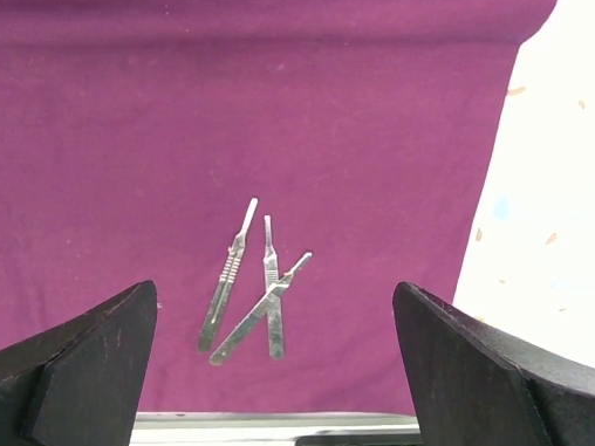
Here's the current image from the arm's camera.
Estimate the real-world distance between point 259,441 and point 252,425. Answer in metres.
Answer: 0.022 m
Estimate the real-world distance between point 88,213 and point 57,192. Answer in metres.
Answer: 0.022 m
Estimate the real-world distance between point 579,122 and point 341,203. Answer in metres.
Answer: 0.155 m
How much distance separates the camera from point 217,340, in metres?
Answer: 0.347 m
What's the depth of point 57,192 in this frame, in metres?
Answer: 0.284 m
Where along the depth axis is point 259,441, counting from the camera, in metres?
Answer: 0.402 m
